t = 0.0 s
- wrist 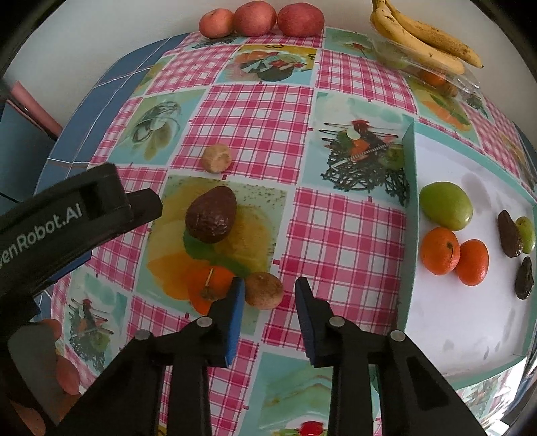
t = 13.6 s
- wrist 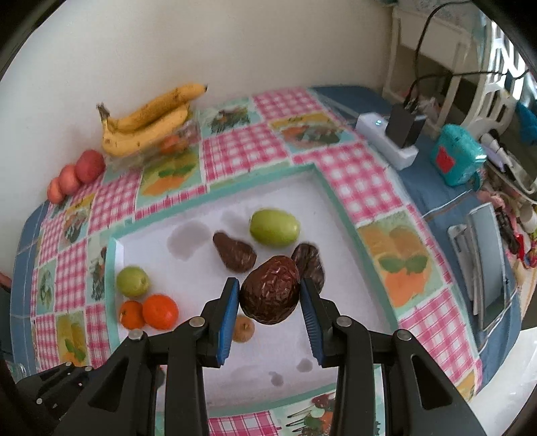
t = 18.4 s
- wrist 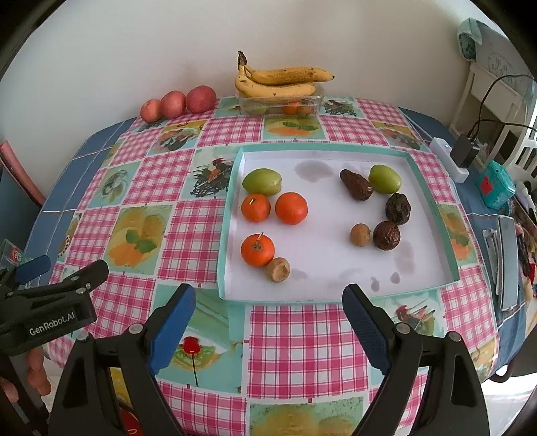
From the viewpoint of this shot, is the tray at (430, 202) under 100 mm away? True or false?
False.
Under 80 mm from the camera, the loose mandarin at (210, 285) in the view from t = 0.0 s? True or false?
False.
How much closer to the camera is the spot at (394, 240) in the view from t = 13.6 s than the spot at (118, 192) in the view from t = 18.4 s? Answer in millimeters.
105 mm.
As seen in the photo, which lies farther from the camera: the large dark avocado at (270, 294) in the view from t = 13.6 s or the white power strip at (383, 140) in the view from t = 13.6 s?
The white power strip.
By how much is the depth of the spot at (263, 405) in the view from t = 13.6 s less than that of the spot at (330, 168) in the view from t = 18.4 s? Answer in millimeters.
164 mm.
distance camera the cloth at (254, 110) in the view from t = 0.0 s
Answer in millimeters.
185 mm.
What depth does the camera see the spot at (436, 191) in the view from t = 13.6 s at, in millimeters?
238 mm.
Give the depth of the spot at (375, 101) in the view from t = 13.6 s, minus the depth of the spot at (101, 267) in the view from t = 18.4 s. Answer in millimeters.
249 mm.
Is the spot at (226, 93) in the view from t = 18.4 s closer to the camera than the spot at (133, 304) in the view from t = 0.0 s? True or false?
False.
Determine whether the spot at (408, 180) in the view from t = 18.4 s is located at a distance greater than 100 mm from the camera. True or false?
True.
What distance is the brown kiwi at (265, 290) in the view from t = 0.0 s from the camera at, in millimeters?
125 mm.
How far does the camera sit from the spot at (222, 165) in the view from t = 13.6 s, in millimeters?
286 mm.
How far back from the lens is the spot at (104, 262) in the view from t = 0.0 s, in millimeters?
166 mm.
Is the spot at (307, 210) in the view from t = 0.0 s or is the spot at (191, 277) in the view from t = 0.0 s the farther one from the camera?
The spot at (307, 210) in the view from t = 0.0 s.
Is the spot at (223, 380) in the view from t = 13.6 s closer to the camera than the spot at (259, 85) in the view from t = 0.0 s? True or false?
True.
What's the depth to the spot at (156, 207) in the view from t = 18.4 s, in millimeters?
292 mm.
